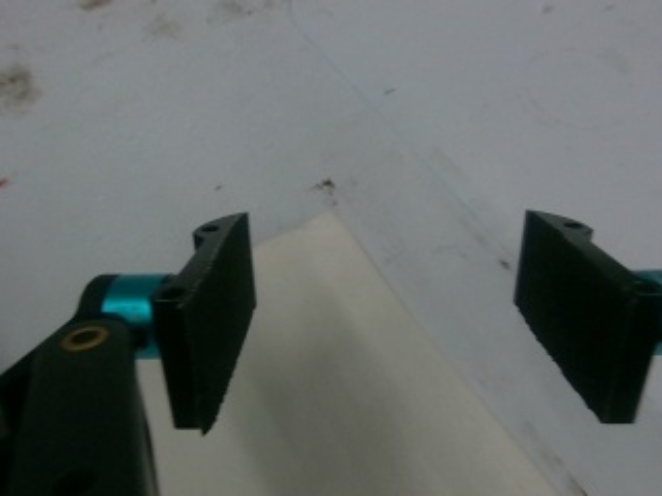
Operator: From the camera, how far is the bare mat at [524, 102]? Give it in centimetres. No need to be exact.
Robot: 20
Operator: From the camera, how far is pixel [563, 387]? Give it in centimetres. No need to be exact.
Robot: 15
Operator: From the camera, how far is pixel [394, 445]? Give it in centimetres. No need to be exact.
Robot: 14
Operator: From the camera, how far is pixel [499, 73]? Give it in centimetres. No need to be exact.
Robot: 21
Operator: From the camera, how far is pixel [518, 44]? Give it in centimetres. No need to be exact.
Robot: 22
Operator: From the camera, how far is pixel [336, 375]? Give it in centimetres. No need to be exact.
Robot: 15
